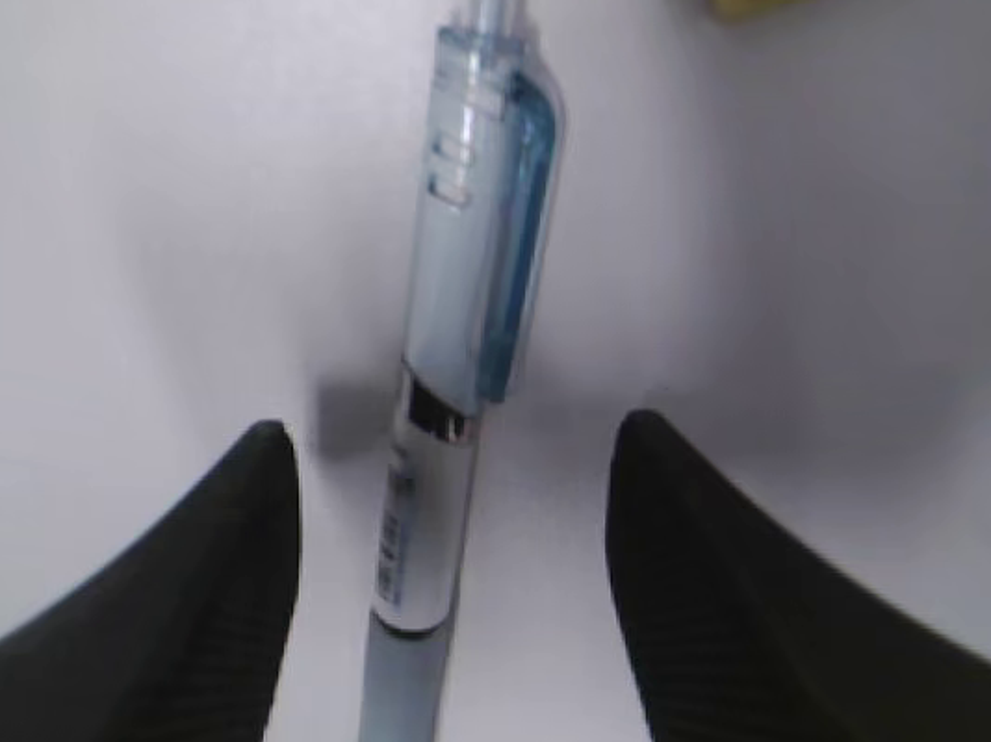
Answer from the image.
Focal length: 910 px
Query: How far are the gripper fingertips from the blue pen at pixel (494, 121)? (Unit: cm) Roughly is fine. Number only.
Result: 5
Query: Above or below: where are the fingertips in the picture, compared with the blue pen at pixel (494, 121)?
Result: below
